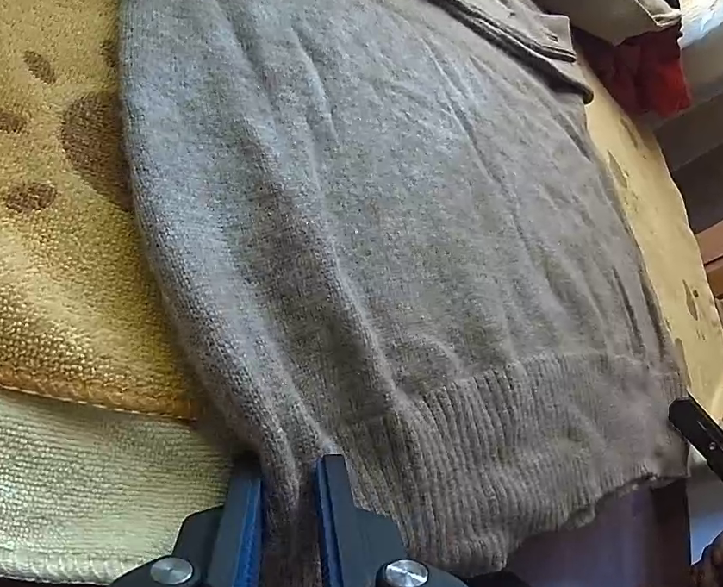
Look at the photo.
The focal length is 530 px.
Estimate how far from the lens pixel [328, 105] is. 7.2 in
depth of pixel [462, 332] 7.1 in
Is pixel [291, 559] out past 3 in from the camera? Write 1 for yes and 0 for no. 1
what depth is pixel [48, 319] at 3.9 in
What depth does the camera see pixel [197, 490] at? 4.3 in
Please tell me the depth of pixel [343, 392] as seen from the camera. 5.5 in
